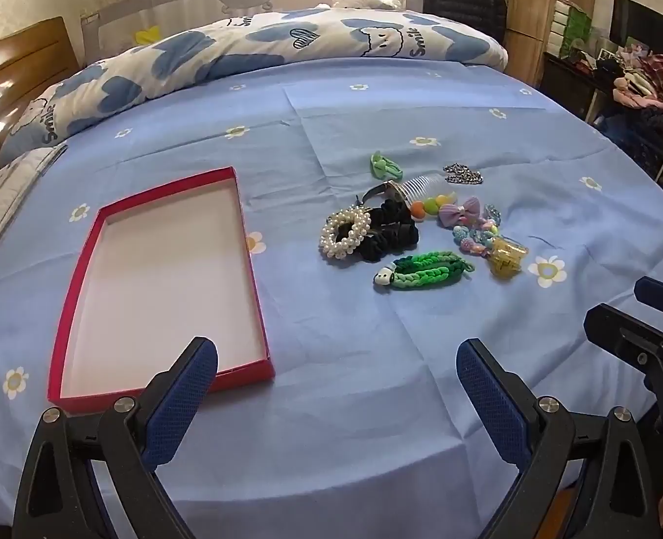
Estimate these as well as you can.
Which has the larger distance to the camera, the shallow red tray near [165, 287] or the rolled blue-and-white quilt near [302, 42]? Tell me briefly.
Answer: the rolled blue-and-white quilt
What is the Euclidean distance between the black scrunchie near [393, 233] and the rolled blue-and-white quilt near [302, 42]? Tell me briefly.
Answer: That's roughly 0.80 m.
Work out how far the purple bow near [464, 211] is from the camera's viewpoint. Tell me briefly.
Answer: 0.31 m.
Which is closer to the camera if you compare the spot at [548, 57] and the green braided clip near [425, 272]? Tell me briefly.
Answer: Pretty sure it's the green braided clip near [425, 272].
